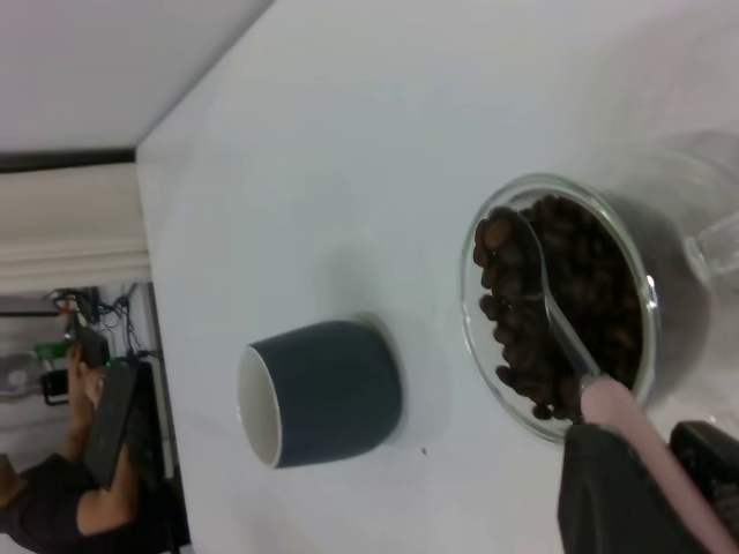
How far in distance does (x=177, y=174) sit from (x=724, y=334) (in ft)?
2.229

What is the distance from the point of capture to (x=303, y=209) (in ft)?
1.796

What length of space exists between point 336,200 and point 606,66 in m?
0.244

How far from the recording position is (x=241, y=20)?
0.588 meters

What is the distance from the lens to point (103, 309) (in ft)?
5.737

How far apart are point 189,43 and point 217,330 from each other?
11.98 inches

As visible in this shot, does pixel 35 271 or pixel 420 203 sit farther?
pixel 35 271

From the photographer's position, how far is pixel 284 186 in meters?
0.571

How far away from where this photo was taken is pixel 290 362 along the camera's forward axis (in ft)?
1.402

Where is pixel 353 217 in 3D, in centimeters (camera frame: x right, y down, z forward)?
(-0.6, -4.5, 48.1)

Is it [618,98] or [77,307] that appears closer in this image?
[618,98]

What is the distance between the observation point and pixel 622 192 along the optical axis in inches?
11.33

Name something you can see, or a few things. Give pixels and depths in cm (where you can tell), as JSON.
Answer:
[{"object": "coffee cup", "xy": [577, 306], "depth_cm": 22.9}, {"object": "grey cup", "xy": [323, 392], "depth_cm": 42.8}, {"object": "spoon", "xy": [560, 328]}]

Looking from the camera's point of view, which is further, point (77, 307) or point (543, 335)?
point (77, 307)

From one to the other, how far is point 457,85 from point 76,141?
2.353ft

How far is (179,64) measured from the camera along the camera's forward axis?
680 mm

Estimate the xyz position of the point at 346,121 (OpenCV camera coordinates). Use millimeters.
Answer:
(-11, -108, 470)

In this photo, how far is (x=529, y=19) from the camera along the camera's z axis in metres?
0.318
